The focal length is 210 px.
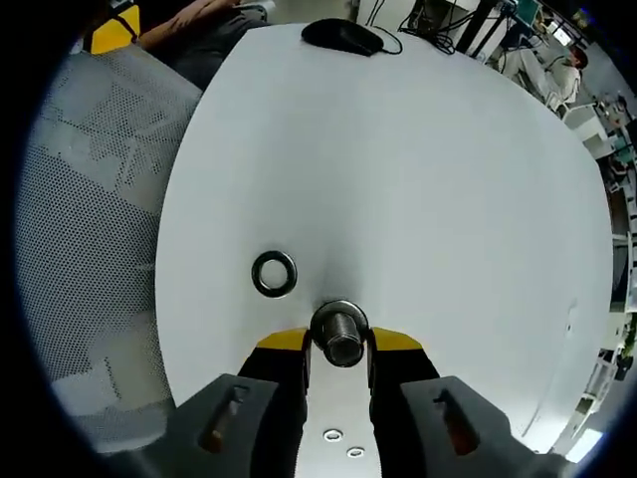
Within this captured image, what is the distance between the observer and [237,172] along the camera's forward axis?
0.17 meters

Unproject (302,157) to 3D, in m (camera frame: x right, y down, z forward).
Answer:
(-0.024, -0.069, 0.170)

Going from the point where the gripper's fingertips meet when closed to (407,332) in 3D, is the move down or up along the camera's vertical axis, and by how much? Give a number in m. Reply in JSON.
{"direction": "down", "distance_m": 0.022}

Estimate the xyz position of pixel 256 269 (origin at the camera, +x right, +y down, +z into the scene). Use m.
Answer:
(-0.058, 0.024, 0.155)

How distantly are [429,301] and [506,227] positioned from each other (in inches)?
4.94

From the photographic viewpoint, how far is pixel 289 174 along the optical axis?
16.8cm

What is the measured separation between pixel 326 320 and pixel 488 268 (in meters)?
0.16

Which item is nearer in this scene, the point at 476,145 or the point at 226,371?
the point at 226,371

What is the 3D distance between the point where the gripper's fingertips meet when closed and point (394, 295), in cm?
5.1

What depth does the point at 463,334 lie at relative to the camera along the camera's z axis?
0.15 m

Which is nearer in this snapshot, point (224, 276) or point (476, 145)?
point (224, 276)

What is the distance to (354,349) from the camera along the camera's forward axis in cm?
8.4

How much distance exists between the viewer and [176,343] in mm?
144

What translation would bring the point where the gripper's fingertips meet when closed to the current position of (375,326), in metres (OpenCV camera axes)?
(0.024, 0.014, 0.026)

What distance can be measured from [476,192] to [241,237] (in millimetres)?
225

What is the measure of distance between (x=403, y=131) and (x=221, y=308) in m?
0.23

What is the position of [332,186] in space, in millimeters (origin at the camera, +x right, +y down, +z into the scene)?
(2, -42, 168)

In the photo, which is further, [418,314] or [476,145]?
[476,145]

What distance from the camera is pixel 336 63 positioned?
0.626ft

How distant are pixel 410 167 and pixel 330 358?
16.4 centimetres

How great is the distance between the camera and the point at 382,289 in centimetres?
15.8

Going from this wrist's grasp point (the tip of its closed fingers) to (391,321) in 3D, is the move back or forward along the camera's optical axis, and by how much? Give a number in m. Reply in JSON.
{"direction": "forward", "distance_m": 0.027}

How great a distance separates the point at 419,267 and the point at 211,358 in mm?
200

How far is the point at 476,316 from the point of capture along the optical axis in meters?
0.16

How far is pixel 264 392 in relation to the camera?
5.3 centimetres
